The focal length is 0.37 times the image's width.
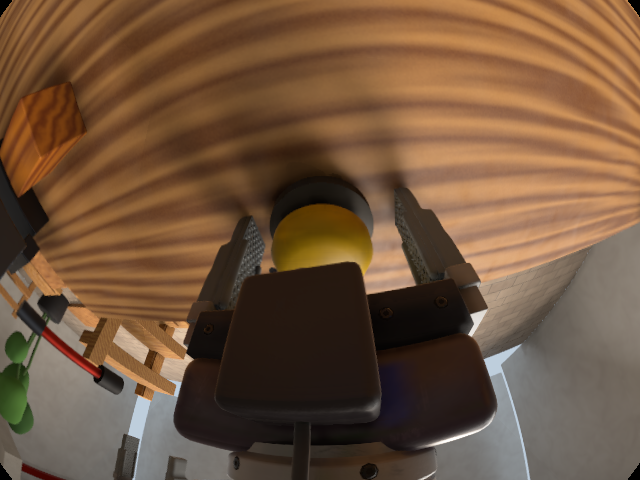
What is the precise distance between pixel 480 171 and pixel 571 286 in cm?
350.5

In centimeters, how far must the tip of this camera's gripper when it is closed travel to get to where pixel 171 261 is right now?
14.5

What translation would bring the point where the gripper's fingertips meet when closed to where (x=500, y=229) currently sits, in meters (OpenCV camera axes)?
(0.154, 0.005, 0.005)

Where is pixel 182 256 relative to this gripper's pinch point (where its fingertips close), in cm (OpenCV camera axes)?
(-12.3, 2.9, 2.3)

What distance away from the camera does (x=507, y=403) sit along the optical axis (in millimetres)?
3224

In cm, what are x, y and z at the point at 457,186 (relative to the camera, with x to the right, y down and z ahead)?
(9.5, -3.7, 14.0)

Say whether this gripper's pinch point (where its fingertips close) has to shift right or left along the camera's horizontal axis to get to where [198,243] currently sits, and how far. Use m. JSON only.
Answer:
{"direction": "left", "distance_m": 0.101}

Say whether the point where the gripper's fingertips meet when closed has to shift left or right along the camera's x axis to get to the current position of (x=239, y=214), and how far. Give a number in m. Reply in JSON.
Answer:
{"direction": "left", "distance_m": 0.059}

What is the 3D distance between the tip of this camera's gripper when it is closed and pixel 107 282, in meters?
0.291

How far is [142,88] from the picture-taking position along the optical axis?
0.308ft

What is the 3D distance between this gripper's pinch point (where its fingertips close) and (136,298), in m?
0.261

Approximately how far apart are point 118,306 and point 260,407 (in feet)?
1.191

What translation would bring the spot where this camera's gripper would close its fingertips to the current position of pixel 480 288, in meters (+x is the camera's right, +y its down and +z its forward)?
(1.320, 0.414, 1.441)

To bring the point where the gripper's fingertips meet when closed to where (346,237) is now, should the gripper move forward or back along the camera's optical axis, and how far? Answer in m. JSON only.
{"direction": "back", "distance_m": 0.045}

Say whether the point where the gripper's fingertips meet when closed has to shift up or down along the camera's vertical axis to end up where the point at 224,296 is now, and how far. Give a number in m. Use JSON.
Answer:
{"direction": "down", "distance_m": 0.041}

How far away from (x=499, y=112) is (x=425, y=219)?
95 millimetres

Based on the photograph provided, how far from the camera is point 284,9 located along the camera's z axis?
77mm

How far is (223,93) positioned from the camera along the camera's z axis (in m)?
0.104

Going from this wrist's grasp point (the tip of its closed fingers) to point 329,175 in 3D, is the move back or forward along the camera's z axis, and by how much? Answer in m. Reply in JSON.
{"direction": "back", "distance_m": 0.019}

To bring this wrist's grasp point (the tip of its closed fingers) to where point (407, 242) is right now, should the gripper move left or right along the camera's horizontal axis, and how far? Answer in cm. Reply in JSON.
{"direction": "right", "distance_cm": 4.8}
